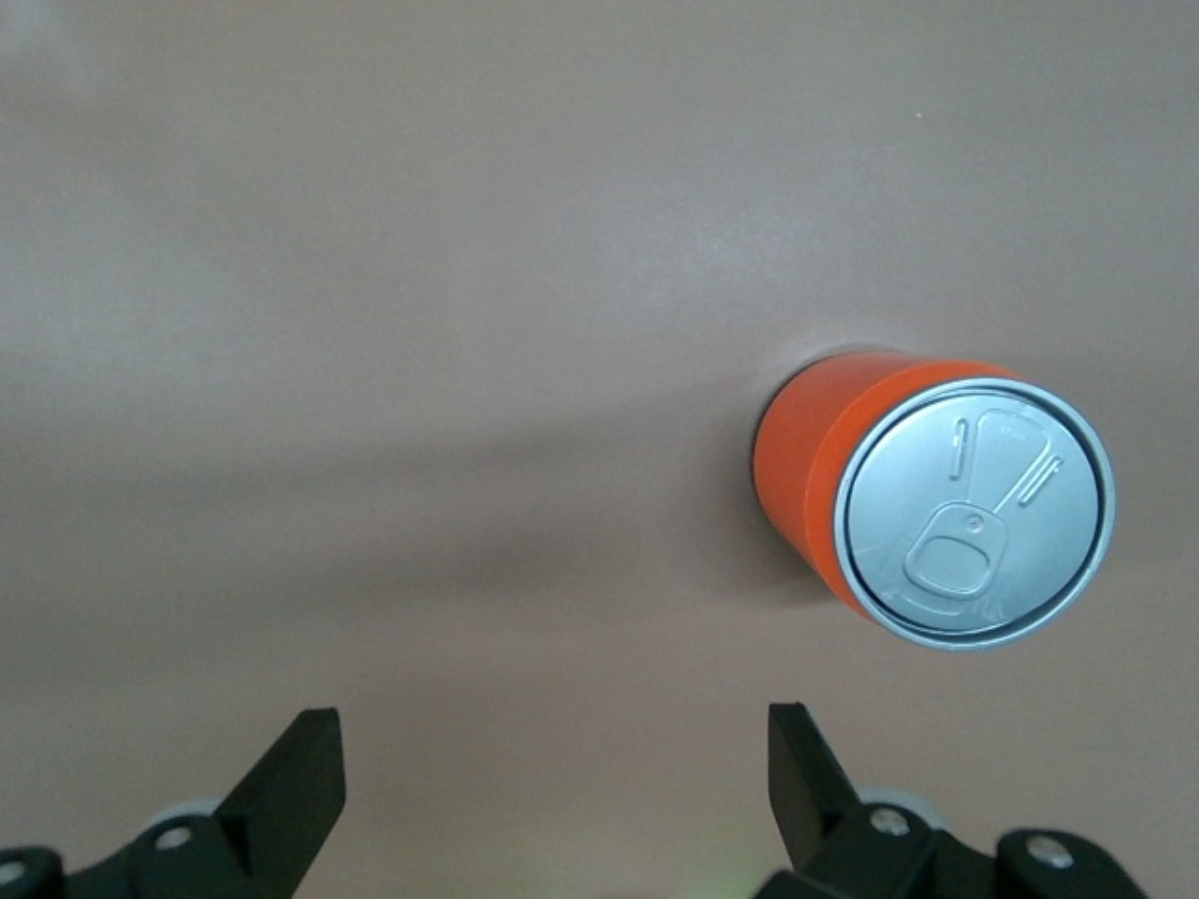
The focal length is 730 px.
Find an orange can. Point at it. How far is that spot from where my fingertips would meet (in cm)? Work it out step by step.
Where the fingertips would meet: pixel (556, 716), depth ≈ 16.4 cm
Orange can: pixel (939, 487), depth ≈ 41.9 cm
Forward = object depth − fingertip depth = 41.9 − 16.4 = 25.5 cm
Right of the fingertips ≈ 20.5 cm
Down from the fingertips ≈ -3.9 cm
Total distance = √(forward² + right² + down²) = √(25.5² + 20.5² + (-3.9)²) = 33.0 cm
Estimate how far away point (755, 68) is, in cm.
57.1
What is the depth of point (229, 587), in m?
0.651
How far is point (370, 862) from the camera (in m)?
0.696
